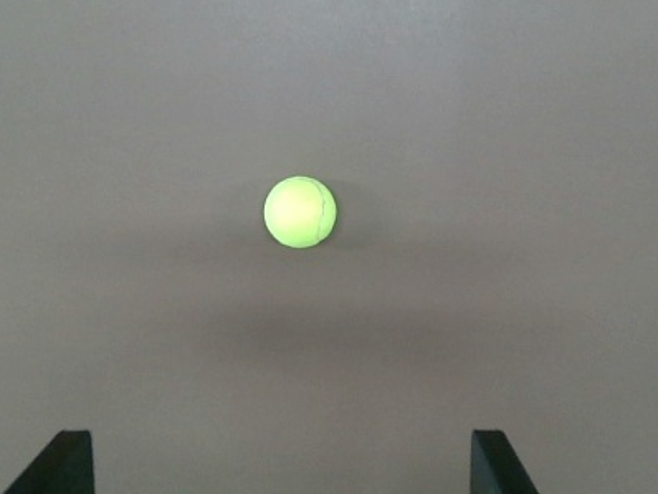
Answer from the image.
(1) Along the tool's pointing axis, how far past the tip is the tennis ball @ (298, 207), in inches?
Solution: approx. 16.1 in
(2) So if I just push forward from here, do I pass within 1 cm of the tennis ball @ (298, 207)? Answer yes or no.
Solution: no
